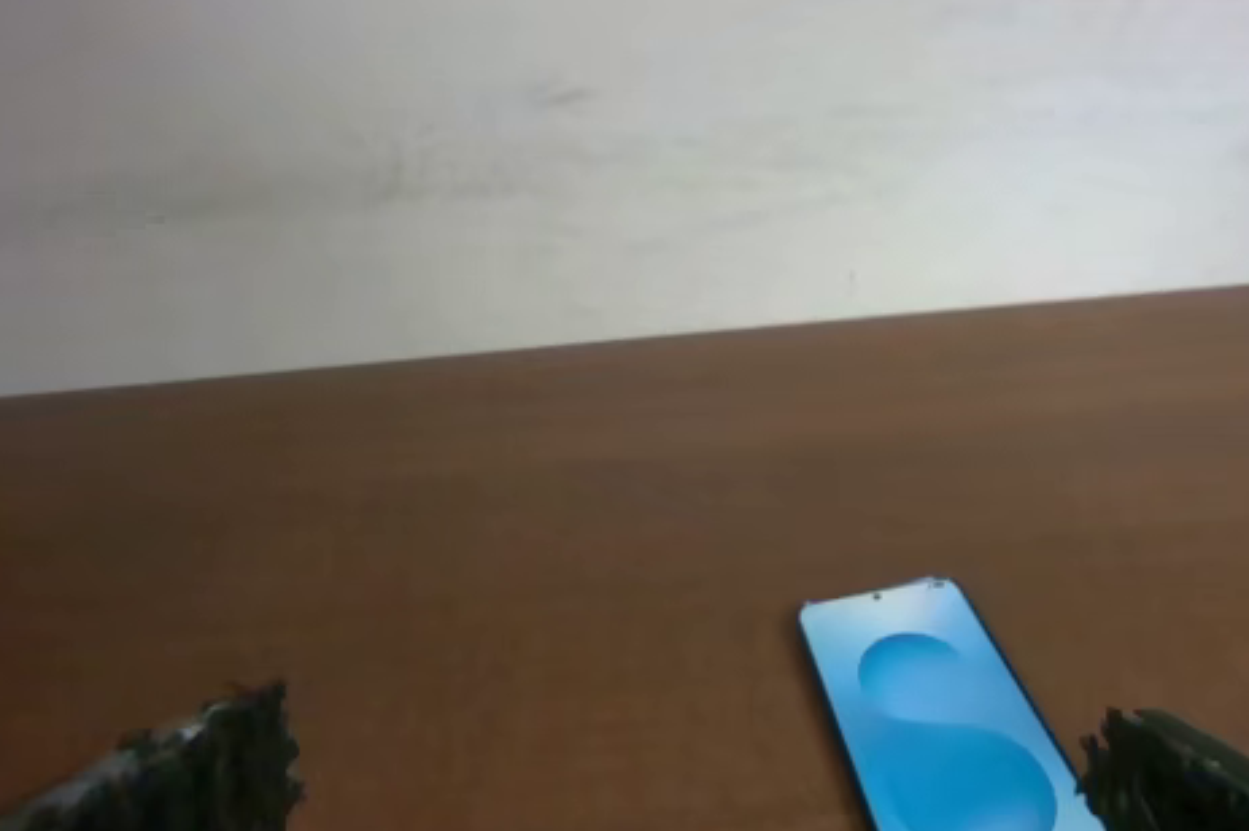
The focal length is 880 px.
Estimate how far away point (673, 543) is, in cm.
43.7
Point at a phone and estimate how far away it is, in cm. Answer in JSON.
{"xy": [988, 826], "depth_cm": 29.6}
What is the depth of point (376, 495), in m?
0.491
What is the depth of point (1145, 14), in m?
0.536
